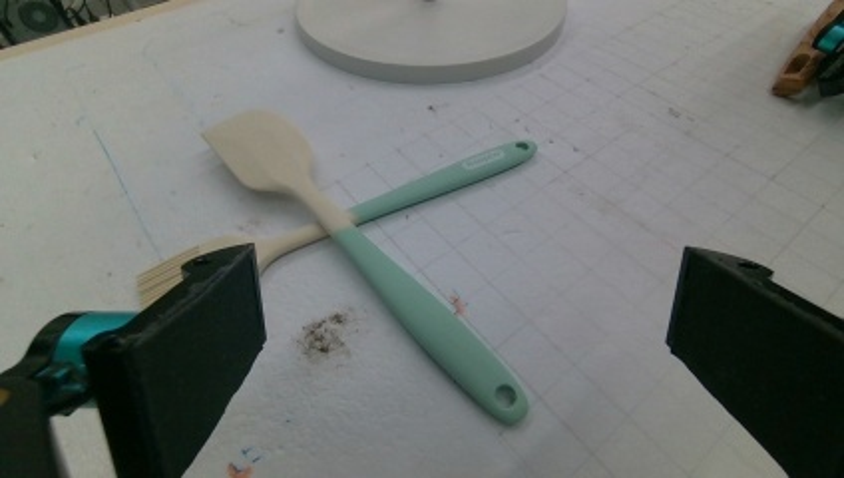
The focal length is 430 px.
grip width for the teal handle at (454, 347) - 1.7 cm
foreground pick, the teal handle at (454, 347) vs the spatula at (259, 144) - the teal handle
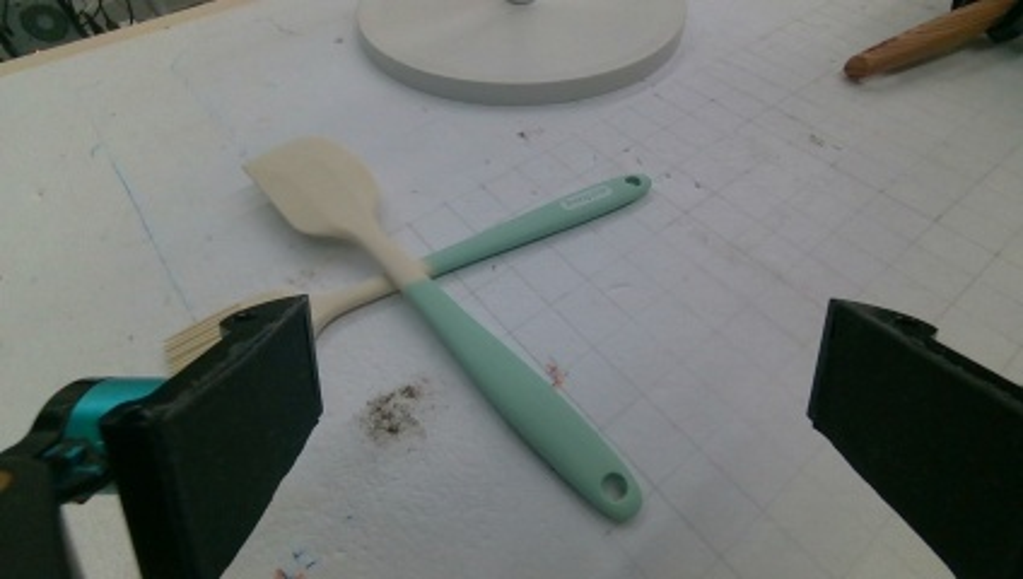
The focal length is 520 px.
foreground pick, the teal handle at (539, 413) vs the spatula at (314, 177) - the teal handle
